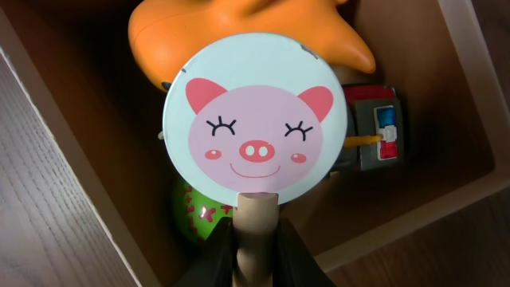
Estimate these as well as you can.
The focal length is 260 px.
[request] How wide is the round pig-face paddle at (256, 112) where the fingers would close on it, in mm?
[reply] 58 mm
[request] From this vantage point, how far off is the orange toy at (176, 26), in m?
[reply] 0.14 m
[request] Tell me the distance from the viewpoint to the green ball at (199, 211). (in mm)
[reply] 146 mm
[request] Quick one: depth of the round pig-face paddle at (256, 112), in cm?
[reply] 8 cm
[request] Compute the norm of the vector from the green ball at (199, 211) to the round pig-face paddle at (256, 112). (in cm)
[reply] 9 cm
